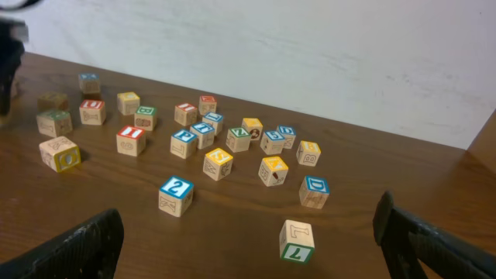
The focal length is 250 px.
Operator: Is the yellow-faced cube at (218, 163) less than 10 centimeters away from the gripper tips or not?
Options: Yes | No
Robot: No
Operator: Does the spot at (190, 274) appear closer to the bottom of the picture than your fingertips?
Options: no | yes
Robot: yes
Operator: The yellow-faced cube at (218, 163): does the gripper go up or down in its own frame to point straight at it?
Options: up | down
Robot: down
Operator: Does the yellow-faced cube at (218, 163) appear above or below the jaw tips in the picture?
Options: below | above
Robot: above
